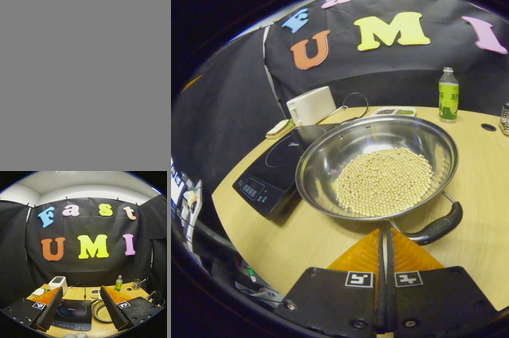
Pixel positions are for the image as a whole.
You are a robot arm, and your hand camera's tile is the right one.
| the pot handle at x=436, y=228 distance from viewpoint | 0.117 m |
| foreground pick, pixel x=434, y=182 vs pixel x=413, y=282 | Pixel x=413, y=282 |
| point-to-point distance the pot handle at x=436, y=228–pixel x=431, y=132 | 0.207 m |
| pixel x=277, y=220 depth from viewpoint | 0.296 m |
